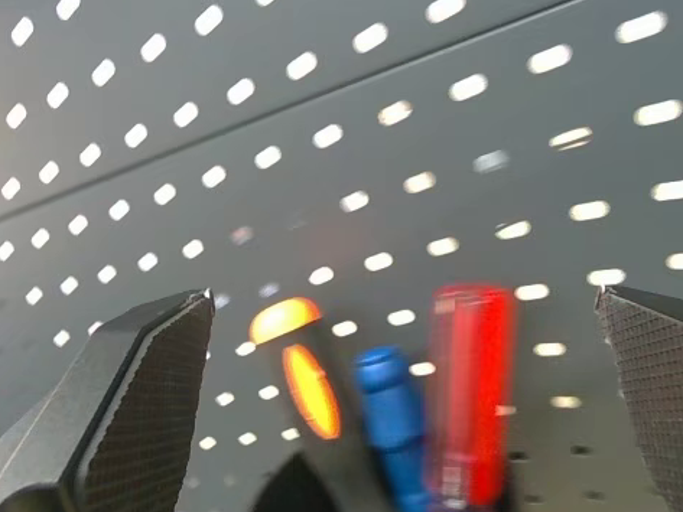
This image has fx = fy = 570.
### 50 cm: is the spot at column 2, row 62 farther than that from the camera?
no

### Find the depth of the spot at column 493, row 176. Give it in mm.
171 mm, roughly.

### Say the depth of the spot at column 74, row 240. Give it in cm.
The depth is 23.3 cm.

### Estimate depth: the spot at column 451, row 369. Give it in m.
It's 0.157 m away.

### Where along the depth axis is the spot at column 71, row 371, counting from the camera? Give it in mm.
72 mm or so.

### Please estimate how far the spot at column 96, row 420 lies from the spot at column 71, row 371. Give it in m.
Best guess: 0.011 m.

